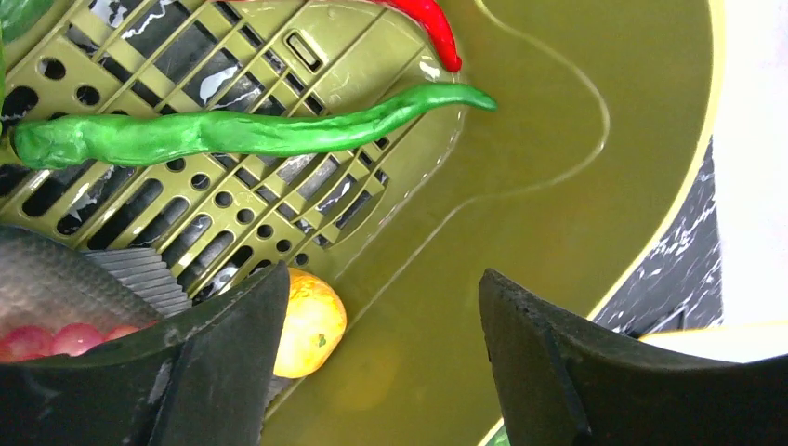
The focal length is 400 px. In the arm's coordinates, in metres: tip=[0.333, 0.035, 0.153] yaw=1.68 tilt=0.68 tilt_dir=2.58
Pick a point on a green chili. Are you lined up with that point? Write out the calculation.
Green chili: at (119, 139)
Spot straight below the gripper: (300, 198)
Offset right in the picture: about -0.085 m
Offset up in the picture: about 0.044 m
Picture right, in the arm's axes = (cos(yaw), sin(yaw)) = (cos(1.68), sin(1.68)) = (-0.109, 0.994)
Picture up, in the arm's axes = (-sin(yaw), cos(yaw)) = (-0.994, -0.109)
Move = offset right * picture right + offset up * picture up = -0.085 * (-0.109, 0.994) + 0.044 * (-0.994, -0.109) = (-0.034, -0.089) m
Target = tip + move = (0.333, 0.035) + (-0.034, -0.089) = (0.299, -0.054) m
Length of the move = sqrt((-0.034)^2 + (-0.089)^2) = 0.095 m
Lined up (within 0.02 m)? 0.095 >= 0.02, so no
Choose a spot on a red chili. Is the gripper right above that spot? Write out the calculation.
Red chili: at (441, 32)
Spot straight below the gripper: (300, 198)
Offset right in the picture: about 0.085 m
Offset up in the picture: about 0.093 m
Picture right, in the arm's axes = (cos(yaw), sin(yaw)) = (cos(1.68), sin(1.68)) = (-0.109, 0.994)
Picture up, in the arm's axes = (-sin(yaw), cos(yaw)) = (-0.994, -0.109)
Move = offset right * picture right + offset up * picture up = 0.085 * (-0.109, 0.994) + 0.093 * (-0.994, -0.109) = (-0.102, 0.074) m
Target = tip + move = (0.333, 0.035) + (-0.102, 0.074) = (0.231, 0.109) m
Length of the move = sqrt((-0.102)^2 + 0.074^2) = 0.126 m
Lined up (within 0.02 m)? 0.126 >= 0.02, so no
